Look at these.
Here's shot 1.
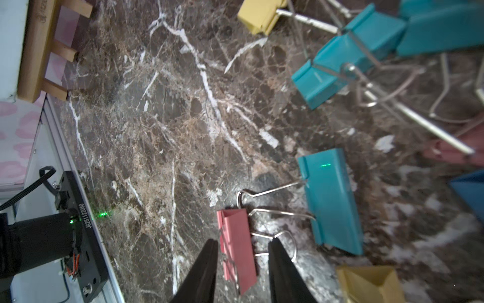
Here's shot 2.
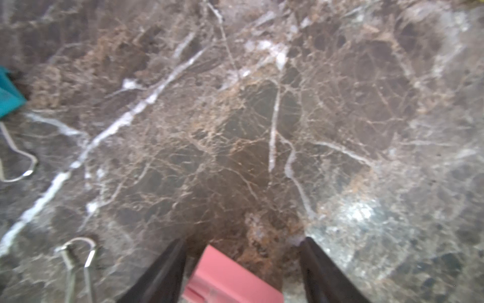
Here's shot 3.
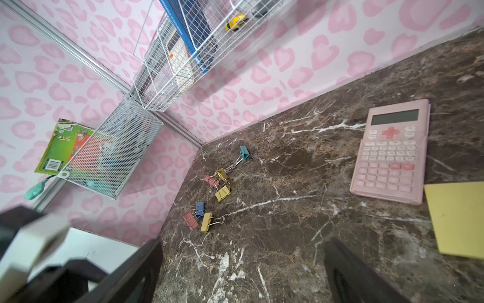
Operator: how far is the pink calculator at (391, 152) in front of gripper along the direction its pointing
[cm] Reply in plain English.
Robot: Around 17.2 centimeters to go.
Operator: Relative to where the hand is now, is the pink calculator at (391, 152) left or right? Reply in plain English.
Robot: That's right.
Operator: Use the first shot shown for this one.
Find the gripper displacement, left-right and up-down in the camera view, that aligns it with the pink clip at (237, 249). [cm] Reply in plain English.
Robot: Jog 0.3 centimeters left and 2.4 centimeters down.
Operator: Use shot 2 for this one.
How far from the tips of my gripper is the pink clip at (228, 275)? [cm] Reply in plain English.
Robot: I'd put it at 1.3 centimeters.
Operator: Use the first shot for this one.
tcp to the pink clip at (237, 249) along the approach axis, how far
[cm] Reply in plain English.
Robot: Roughly 1.7 centimeters.
